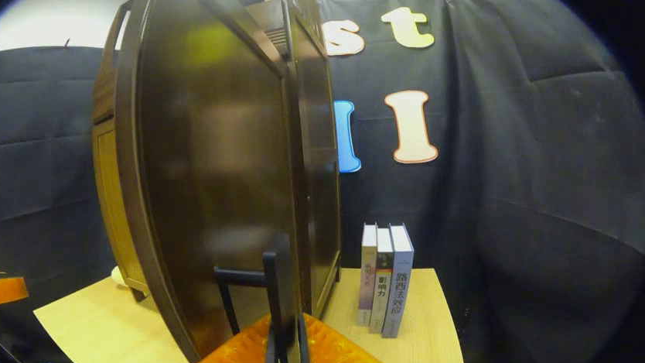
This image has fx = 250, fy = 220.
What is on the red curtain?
The curtain is black, with letters on it.
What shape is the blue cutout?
It is shaped like a capital letter I.
Could you estimate how far the spot at <461, 71> is from the camera in millimeters?
794 mm
Estimate the camera's range to the spot at <412, 179>. [millimeters]
880 mm
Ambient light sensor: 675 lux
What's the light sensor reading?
675 lux
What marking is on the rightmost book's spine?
Chinese characters
